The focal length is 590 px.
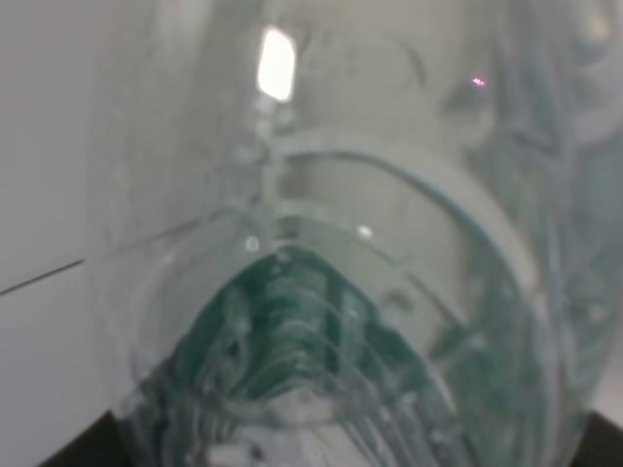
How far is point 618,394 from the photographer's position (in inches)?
11.45

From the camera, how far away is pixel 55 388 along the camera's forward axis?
37.3 centimetres

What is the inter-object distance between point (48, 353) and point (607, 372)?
0.318 metres

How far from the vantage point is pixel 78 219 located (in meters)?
0.366

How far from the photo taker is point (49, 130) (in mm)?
347

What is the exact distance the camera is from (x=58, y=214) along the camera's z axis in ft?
1.197

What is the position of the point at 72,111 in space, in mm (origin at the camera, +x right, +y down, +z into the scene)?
(-139, -69, 348)

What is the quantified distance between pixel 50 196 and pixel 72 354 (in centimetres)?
10.0

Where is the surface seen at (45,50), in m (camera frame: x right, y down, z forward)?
(-0.146, -0.099, 0.330)

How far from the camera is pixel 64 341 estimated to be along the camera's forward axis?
0.370 metres

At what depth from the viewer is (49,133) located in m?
0.348

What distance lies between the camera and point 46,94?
0.339 m

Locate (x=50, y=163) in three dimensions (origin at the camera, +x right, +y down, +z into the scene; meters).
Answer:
(-0.154, -0.039, 0.353)

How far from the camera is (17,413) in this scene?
368 mm

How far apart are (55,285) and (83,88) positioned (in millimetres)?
123
